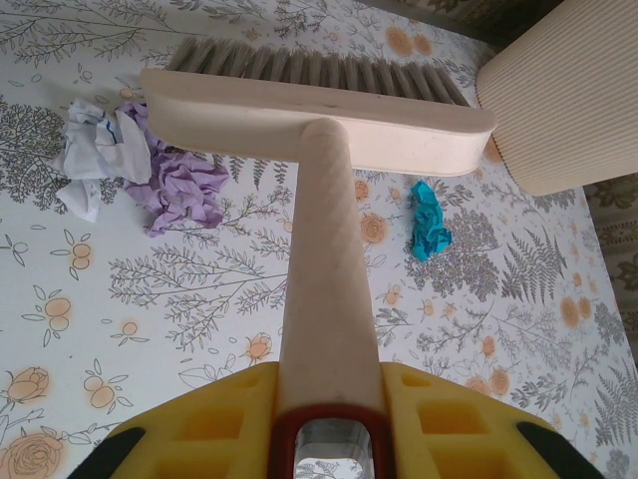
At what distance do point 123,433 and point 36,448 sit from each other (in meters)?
0.215

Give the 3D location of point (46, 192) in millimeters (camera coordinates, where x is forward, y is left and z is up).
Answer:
(245, 176, 31)

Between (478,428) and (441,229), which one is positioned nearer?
(478,428)

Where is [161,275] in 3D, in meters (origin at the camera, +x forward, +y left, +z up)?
(0.269, 0.111, -0.025)

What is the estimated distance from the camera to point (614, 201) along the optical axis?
0.626 m

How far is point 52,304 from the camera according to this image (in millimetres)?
234

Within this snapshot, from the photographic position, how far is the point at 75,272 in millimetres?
243

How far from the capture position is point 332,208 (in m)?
0.115

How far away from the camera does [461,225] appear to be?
439mm

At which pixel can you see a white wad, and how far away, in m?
(95, 161), 0.244 m

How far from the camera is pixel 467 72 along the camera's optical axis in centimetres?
51.7

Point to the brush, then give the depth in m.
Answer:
(319, 110), 0.153 m

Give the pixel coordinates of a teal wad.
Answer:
[429,220]

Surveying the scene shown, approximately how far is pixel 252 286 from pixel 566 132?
0.391 metres

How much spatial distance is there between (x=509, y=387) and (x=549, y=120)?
0.306 m

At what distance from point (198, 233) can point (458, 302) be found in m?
0.273

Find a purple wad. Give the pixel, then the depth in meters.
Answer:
(185, 190), 0.269 meters

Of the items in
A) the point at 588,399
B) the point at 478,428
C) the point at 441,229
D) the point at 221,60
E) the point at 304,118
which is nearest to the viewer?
the point at 478,428

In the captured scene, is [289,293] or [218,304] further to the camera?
[218,304]

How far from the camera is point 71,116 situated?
0.779ft

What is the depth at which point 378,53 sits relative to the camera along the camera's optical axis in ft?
1.430
